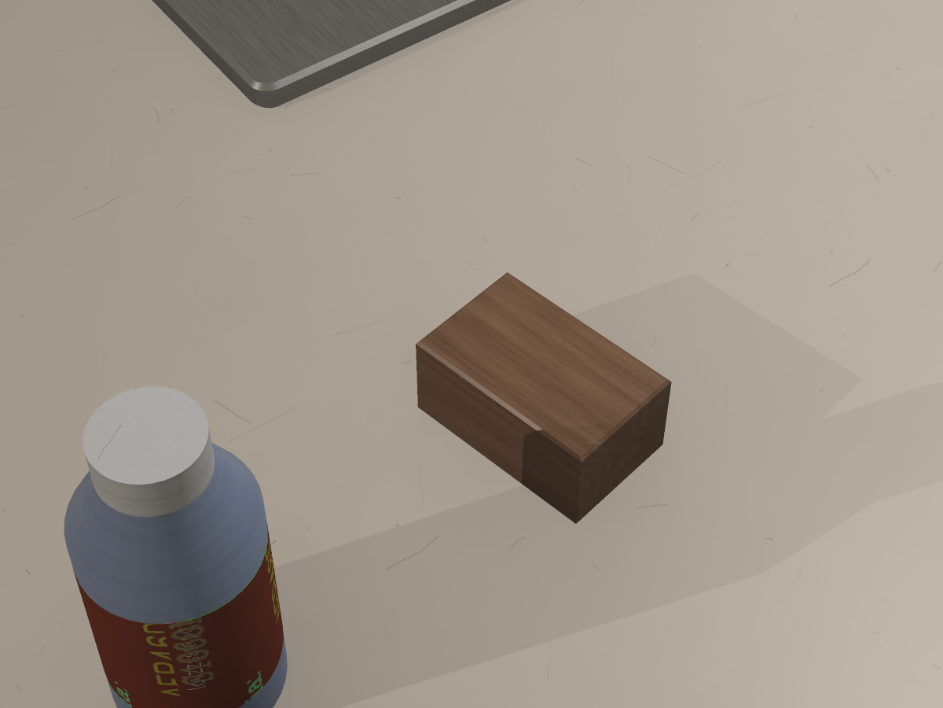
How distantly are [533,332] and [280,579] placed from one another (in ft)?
0.36

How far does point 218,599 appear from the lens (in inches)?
16.88

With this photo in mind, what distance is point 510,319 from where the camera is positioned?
538 millimetres

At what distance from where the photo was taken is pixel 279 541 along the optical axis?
1.714 ft

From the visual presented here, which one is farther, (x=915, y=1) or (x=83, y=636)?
(x=915, y=1)

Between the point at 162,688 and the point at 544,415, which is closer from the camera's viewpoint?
the point at 162,688

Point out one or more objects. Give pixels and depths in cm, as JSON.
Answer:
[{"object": "bottle", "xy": [174, 559], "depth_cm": 41.7}]

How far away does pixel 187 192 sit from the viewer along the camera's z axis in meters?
0.62

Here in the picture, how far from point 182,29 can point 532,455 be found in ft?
0.86

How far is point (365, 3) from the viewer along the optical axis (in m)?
0.68

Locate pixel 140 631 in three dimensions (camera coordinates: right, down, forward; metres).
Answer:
(-0.083, 0.070, 0.431)

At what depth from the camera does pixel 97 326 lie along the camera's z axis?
1.903 feet

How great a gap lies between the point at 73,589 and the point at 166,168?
0.18m

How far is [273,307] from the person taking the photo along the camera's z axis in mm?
586

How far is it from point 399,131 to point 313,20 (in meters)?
0.06

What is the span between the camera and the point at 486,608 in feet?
1.66

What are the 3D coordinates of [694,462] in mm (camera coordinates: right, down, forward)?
(70, 34, 543)

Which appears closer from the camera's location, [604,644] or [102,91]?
[604,644]
